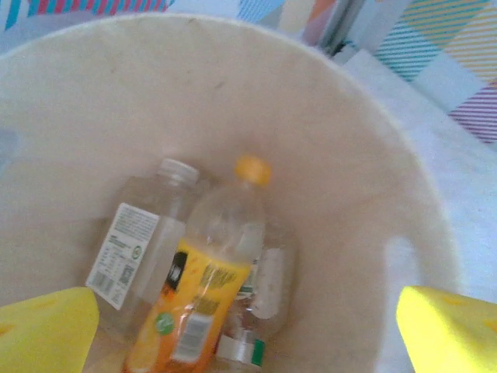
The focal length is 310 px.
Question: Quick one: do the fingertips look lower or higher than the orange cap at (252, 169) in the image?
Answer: Lower.

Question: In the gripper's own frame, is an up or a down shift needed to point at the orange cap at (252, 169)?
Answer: Down.

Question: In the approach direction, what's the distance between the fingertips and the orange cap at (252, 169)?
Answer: 177 mm.

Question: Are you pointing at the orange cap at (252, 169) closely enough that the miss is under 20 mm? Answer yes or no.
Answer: No.

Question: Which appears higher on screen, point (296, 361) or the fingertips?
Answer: The fingertips.

